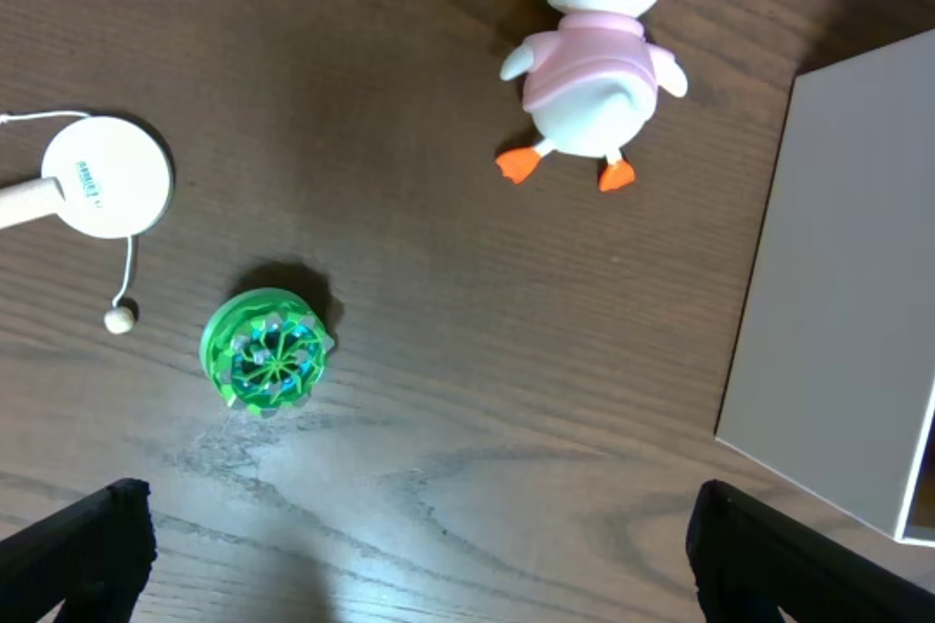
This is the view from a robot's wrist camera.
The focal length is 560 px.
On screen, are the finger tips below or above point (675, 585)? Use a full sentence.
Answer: The finger tips appear above point (675, 585) in the picture.
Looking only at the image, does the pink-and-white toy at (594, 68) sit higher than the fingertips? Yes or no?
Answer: Yes.
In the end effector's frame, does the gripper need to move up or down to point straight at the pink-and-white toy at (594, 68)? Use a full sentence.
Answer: In gripper coordinates, pointing straight at the pink-and-white toy at (594, 68) requires the gripper to move up.
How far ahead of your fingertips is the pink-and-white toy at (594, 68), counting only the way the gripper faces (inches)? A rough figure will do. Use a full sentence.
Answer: Counting only the direction the gripper points, the pink-and-white toy at (594, 68) is ahead of the jaw tips by 6 in.
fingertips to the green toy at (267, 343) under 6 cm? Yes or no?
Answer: no
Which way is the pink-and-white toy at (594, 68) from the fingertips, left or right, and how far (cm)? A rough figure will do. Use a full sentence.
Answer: The off-center distance of the pink-and-white toy at (594, 68) from the gripper centerline is 7 cm to the right.
